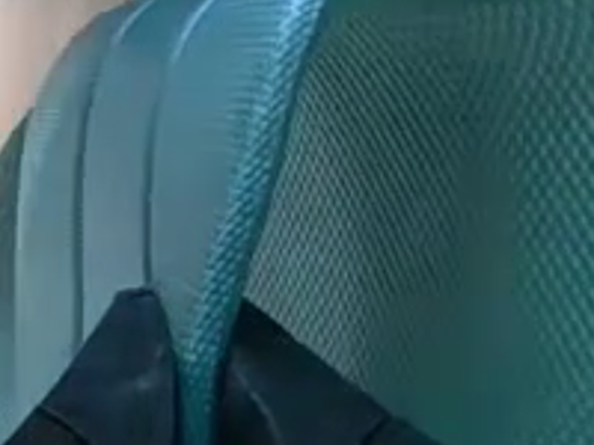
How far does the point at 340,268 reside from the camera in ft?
0.509

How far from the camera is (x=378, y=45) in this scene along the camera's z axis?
0.141 m

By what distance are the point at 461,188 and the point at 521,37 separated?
2.3 centimetres

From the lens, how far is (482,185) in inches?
5.55

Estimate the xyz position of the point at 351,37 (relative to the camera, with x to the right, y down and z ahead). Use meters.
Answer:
(0.007, -0.027, 0.142)

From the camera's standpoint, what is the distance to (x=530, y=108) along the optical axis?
0.134 m

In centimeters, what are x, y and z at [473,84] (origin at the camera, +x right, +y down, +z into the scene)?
(2.3, -1.9, 13.8)

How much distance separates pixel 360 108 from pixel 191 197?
0.049 metres

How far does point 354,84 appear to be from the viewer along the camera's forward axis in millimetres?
145

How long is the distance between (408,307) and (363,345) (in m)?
0.010

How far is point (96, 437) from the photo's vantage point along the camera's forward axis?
7.1cm

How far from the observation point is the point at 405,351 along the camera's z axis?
153 millimetres

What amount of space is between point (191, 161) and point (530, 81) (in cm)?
5.1

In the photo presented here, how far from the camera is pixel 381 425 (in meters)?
0.078

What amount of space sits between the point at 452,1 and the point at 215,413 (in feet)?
0.232

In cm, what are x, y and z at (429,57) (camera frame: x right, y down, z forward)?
(1.8, -2.3, 13.9)

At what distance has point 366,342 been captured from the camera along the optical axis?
0.156 m

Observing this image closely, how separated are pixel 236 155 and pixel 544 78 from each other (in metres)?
0.053
